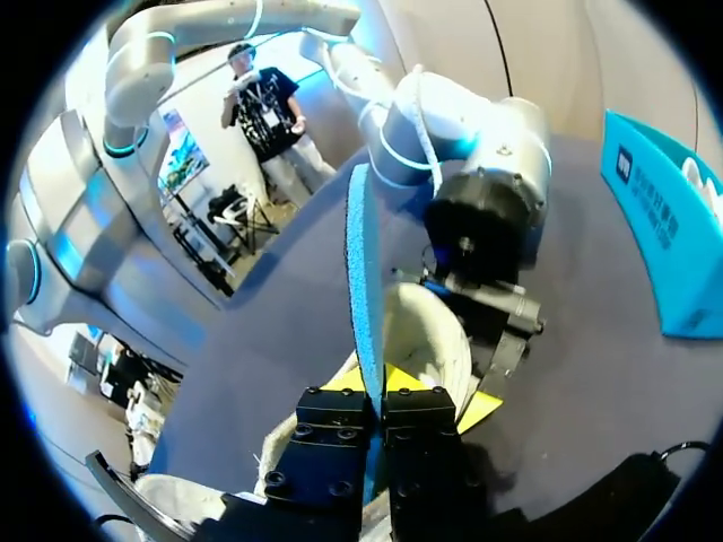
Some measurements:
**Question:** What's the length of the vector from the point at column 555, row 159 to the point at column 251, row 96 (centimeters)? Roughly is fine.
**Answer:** That's roughly 163 centimeters.

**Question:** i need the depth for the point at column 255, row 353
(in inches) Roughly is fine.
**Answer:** The camera is 11 inches from the point at column 255, row 353.

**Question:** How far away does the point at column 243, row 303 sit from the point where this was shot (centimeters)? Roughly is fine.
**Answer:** 35 centimeters.

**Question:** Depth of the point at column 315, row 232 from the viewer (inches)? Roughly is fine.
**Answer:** It's roughly 16 inches from the lens.

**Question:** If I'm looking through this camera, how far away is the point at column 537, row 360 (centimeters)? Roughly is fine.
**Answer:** Somewhere near 17 centimeters.

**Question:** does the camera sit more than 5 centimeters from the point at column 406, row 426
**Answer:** yes

